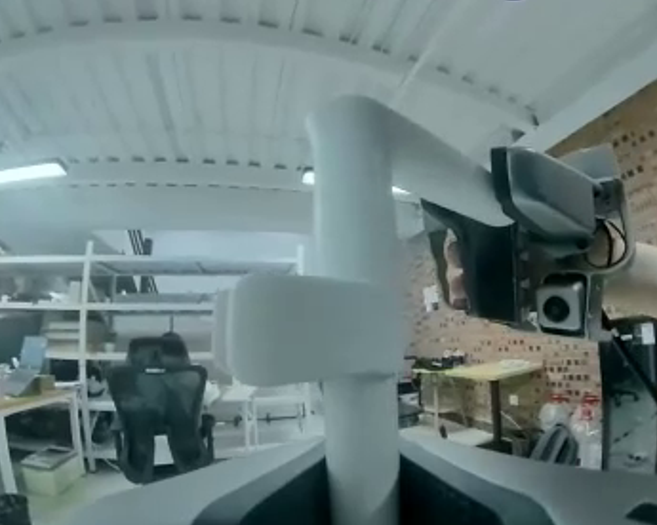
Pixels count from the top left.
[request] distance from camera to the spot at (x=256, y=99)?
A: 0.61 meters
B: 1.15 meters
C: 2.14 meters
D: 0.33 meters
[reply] C
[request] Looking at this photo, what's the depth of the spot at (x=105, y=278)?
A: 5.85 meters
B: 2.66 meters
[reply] B
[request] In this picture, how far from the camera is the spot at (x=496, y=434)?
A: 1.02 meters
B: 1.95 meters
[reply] B
